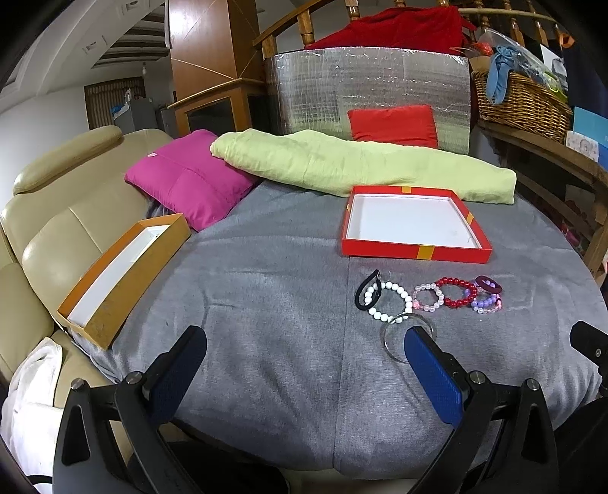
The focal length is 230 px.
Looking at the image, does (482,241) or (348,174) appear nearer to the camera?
(482,241)

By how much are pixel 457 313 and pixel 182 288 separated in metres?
0.430

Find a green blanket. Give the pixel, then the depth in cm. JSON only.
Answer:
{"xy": [361, 163], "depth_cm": 56.4}

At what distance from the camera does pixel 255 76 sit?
863 mm

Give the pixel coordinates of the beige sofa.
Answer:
[57, 236]

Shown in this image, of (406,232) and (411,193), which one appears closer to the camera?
(406,232)

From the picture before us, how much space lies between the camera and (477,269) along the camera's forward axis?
0.301m

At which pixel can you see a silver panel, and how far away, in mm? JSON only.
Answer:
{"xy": [369, 87], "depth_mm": 841}

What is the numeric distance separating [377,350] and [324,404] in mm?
84

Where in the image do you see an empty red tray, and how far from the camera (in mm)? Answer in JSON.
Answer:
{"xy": [414, 254], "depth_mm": 337}

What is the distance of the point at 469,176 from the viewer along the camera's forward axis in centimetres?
48.8

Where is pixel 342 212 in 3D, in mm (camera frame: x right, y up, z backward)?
(88, 109, -511)

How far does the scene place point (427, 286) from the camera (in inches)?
11.18

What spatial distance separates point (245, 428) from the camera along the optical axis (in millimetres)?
195

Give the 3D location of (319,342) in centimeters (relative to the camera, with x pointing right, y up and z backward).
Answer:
(1.9, -9.5, -25.9)

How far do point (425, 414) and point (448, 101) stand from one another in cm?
120.4

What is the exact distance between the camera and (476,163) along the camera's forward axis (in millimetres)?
497

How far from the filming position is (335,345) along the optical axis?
9.96 inches

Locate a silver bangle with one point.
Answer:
(395,336)

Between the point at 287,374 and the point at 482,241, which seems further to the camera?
the point at 482,241

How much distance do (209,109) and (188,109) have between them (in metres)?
0.123

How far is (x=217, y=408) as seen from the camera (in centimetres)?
21.2

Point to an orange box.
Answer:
(122,274)
